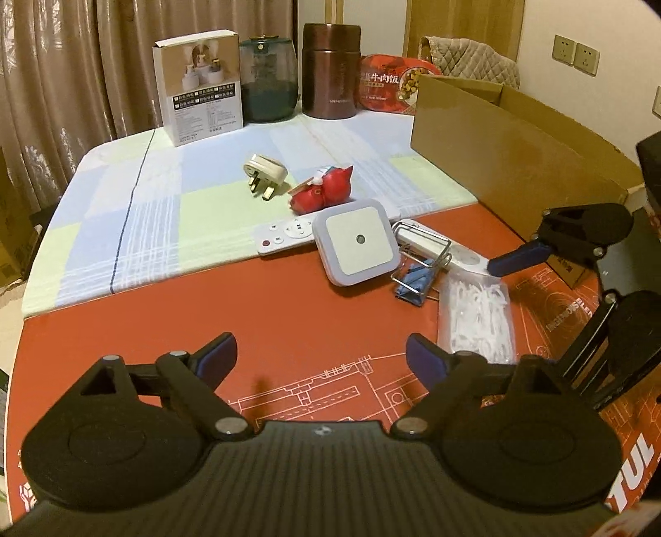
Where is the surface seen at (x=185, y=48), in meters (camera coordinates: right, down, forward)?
(-0.211, -0.330, 0.356)

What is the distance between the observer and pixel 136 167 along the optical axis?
41.1 cm

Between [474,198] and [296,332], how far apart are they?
297mm

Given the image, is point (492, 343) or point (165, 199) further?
point (165, 199)

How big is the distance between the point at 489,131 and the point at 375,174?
0.534ft

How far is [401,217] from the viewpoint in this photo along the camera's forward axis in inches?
12.93

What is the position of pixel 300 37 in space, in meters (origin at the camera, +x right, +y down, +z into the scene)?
(-0.096, -1.009, 1.113)

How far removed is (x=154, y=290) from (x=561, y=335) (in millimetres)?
378

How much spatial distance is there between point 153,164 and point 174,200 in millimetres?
134

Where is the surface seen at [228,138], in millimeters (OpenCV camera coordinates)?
(-159, -211, 477)

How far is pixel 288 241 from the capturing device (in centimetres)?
28.3

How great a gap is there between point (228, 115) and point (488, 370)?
537mm

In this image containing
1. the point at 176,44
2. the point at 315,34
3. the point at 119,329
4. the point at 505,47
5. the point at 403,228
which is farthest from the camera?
the point at 505,47

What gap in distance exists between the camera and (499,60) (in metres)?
0.652

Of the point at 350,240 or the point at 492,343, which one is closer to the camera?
the point at 492,343

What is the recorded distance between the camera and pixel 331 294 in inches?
9.98

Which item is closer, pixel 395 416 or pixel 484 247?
pixel 395 416

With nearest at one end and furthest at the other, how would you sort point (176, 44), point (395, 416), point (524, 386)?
point (524, 386)
point (395, 416)
point (176, 44)

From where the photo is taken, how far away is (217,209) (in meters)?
0.333

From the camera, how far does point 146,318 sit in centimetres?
22.7

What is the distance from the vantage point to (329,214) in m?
0.249

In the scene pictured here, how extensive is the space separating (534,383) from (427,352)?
48 mm

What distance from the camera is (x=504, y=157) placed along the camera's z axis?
30.0cm
